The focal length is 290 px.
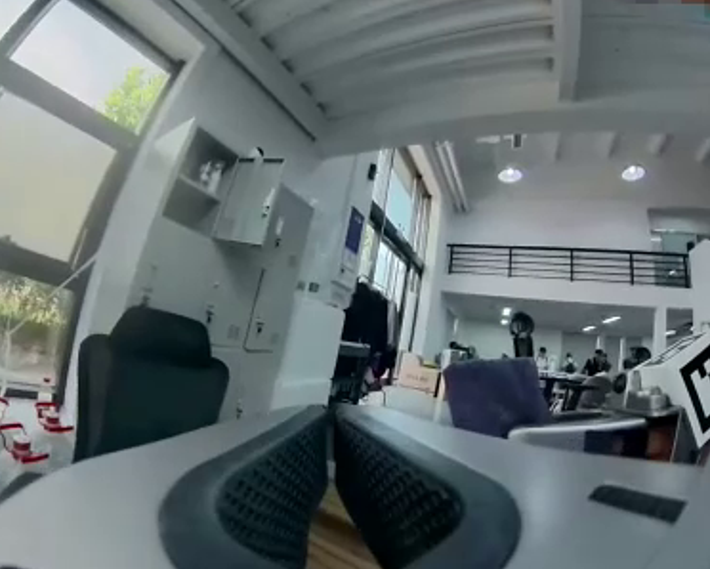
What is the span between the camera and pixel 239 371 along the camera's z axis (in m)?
1.377

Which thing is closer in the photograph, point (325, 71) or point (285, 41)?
point (285, 41)

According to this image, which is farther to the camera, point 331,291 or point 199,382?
point 331,291

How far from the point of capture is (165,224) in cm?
98.6

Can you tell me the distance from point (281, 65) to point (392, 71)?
33.71 inches

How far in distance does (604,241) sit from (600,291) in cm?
108.8

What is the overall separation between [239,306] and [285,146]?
1499 millimetres

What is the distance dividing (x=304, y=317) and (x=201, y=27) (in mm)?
2032

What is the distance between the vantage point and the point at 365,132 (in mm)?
2237

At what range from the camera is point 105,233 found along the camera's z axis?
124.9cm

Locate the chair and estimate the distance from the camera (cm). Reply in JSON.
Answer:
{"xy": [144, 380], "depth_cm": 84.4}

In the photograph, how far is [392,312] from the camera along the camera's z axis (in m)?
3.733

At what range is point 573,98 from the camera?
1.465 m

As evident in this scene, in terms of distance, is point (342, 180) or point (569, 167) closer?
point (342, 180)

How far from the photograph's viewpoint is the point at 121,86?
4.094ft

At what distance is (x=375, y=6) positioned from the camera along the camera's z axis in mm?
1338

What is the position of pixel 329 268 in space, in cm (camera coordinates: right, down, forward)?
(-25.8, -16.3, 289.0)

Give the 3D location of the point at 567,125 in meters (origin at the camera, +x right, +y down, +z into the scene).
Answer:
(1.518, -1.091, 1.629)
